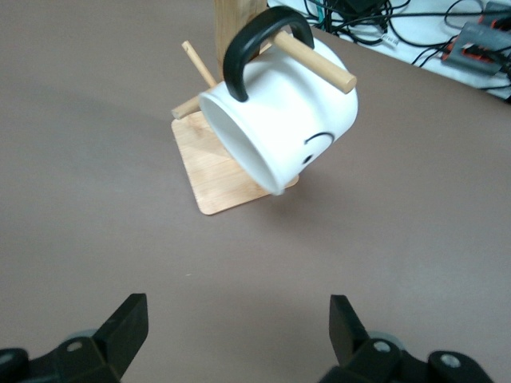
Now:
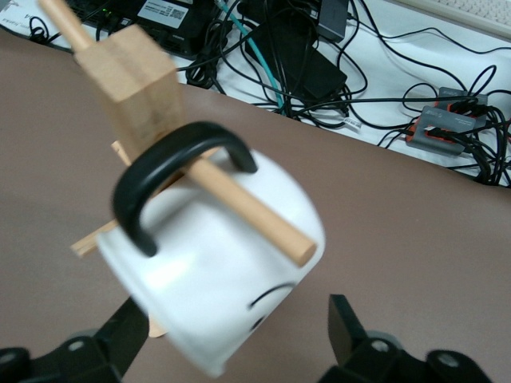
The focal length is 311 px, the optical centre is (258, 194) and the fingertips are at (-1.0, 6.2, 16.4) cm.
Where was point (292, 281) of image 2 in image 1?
[332, 132]
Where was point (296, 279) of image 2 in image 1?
[335, 131]
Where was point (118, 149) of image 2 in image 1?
[187, 48]
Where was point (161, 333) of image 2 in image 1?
[212, 213]
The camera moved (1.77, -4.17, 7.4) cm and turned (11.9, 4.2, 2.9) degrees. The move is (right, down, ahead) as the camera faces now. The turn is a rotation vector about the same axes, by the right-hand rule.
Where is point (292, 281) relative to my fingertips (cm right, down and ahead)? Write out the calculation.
Same point in image 1: (332, 132)
Lens distortion: small
Without the rotation = (332, 132) rotated by (-11.9, -4.2, -2.9) degrees = (305, 195)
Disparity in y = 195 - 281 = -86 px
Pixels from centre = 195 - 194 = 1 px
Depth = (focal length × move down - pixels from centre × move ahead) / disparity = (311 × (-4.17) - 1 × 7.4) / (-86) = (-1296.87 - 7.4) / (-86) = -1304.27 / (-86) = 15.2 cm
Right of the camera = (x - centre x) × depth / focal length = (292 - 258) × 15.2 / 311 = 1.7 cm
Down from the camera = (y - centre y) × depth / focal length = (281 - 194) × 15.2 / 311 = 4.3 cm
From the fingertips = (right, down, depth) - fingertips = (1.7, 4.3, 15.2) - (-1.0, 6.2, 16.4) = (2.7, -1.9, -1.2) cm
Would closing now pinch that exact spot? no
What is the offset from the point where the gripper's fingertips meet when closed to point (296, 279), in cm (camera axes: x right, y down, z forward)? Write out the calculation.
Same point in image 1: (335, 131)
Lens distortion: small
Without the rotation = (335, 131) rotated by (-11.9, -4.2, -2.9) degrees = (308, 194)
Disparity in y = 194 - 279 = -85 px
Pixels from centre = 194 - 194 = 0 px
Depth = (focal length × move down - pixels from centre × move ahead) / disparity = (311 × (-4.17) - 0 × 7.4) / (-85) = (-1296.87 - 0) / (-85) = -1296.87 / (-85) = 15.3 cm
Right of the camera = (x - centre x) × depth / focal length = (296 - 258) × 15.3 / 311 = 1.9 cm
Down from the camera = (y - centre y) × depth / focal length = (279 - 194) × 15.3 / 311 = 4.2 cm
From the fingertips = (right, down, depth) - fingertips = (1.9, 4.2, 15.3) - (-1.0, 6.2, 16.4) = (2.9, -2.0, -1.1) cm
Would closing now pinch that exact spot? no
